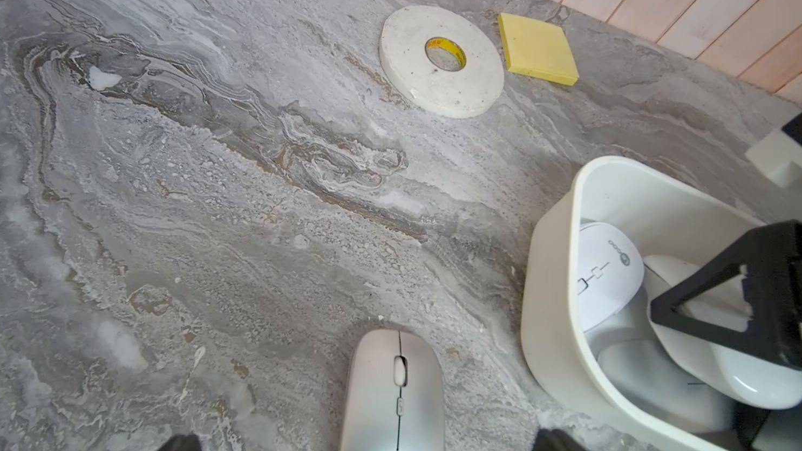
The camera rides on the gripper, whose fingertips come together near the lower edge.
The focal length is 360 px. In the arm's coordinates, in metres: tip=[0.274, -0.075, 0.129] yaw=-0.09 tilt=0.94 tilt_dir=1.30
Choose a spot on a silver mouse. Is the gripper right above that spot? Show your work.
Silver mouse: at (391, 441)
Where the gripper would land: (316, 436)
Gap right in the picture ≈ 0.034 m
Gap up in the picture ≈ -0.002 m
Picture right, in the arm's axes = (cos(yaw), sin(yaw)) = (cos(-0.09), sin(-0.09)) = (0.996, -0.090)
Picture up, in the arm's axes = (-sin(yaw), cos(yaw)) = (0.090, 0.996)
Move = gap right · picture right + gap up · picture up = 0.034 · (0.996, -0.090) + (-0.002) · (0.090, 0.996) = (0.034, -0.005) m
Goal = tip + move = (0.274, -0.075) + (0.034, -0.005) = (0.308, -0.080) m
Distance to move = √(0.034² + (-0.005)²) = 0.034 m
Lined up (within 0.02 m)? 0.034 ≥ 0.02, so no
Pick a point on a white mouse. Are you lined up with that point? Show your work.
White mouse: at (733, 367)
Where the gripper would land: (316, 436)
Gap right in the picture ≈ 0.230 m
Gap up in the picture ≈ 0.032 m
Picture right, in the arm's axes = (cos(yaw), sin(yaw)) = (cos(-0.09), sin(-0.09)) = (0.996, -0.090)
Picture up, in the arm's axes = (-sin(yaw), cos(yaw)) = (0.090, 0.996)
Move = gap right · picture right + gap up · picture up = 0.230 · (0.996, -0.090) + 0.032 · (0.090, 0.996) = (0.232, 0.011) m
Goal = tip + move = (0.274, -0.075) + (0.232, 0.011) = (0.506, -0.064) m
Distance to move = √(0.232² + 0.011²) = 0.232 m
Lined up (within 0.02 m)? 0.232 ≥ 0.02, so no
